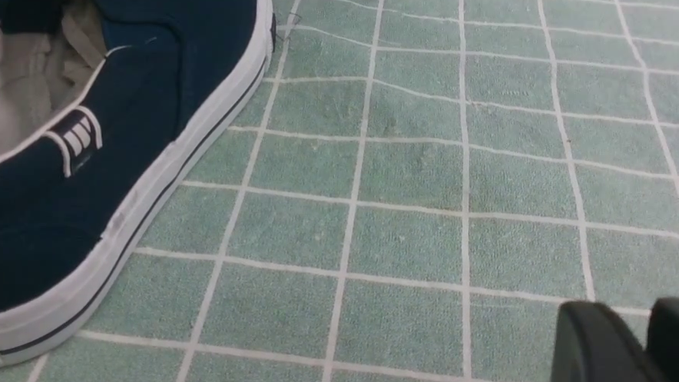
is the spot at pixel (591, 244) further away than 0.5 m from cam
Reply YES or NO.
NO
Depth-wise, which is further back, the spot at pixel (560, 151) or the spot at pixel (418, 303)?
spot at pixel (560, 151)
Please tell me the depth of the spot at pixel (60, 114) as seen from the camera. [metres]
0.232
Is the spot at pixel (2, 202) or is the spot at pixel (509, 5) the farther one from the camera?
spot at pixel (509, 5)
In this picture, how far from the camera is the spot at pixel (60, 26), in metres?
0.307
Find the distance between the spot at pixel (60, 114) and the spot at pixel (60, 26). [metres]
0.093
